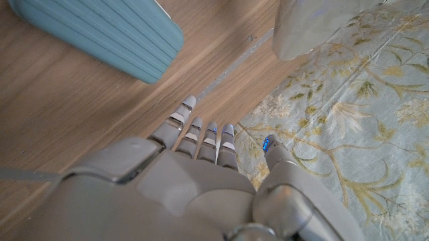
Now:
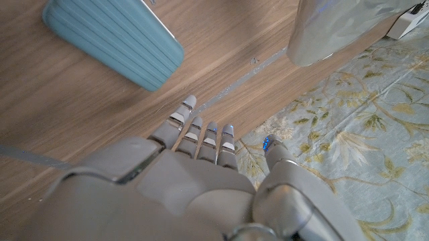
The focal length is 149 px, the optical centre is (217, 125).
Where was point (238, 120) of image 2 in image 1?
[236, 103]
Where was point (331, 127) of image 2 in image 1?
[326, 99]
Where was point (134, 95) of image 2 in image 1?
[130, 90]
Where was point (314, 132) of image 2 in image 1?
[310, 106]
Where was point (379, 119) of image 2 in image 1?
[371, 85]
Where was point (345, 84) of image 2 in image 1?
[336, 54]
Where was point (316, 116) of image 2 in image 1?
[311, 90]
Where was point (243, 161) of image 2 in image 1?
[244, 144]
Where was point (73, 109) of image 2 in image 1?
[63, 115]
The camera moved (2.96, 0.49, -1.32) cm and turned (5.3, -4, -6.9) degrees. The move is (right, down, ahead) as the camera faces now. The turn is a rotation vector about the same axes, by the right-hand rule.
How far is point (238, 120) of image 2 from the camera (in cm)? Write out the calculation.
Match in image 1: (236, 103)
Lens distortion: small
Corrected for the turn = (236, 103) rotated by (-5.3, 4, 6.9) degrees = (248, 120)
Parallax in x = 248 - 238 = 10 px
Pixels from centre = 248 - 217 = 31 px
Depth = (focal length * move right - pixels from centre * move ahead) / parallax = (149 * 2.96 - 31 * (-1.32)) / 10 = (441.04 - (-40.92)) / 10 = 481.96 / 10 = 48.2 cm
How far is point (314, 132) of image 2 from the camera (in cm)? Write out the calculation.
Match in image 1: (310, 106)
Lens distortion: small
Corrected for the turn = (310, 106) rotated by (-5.3, 4, 6.9) degrees = (326, 132)
Parallax in x = 326 - 314 = 12 px
Pixels from centre = 326 - 217 = 109 px
Depth = (focal length * move right - pixels from centre * move ahead) / parallax = (149 * 2.96 - 109 * (-1.32)) / 12 = (441.04 - (-143.88)) / 12 = 584.92 / 12 = 48.7 cm
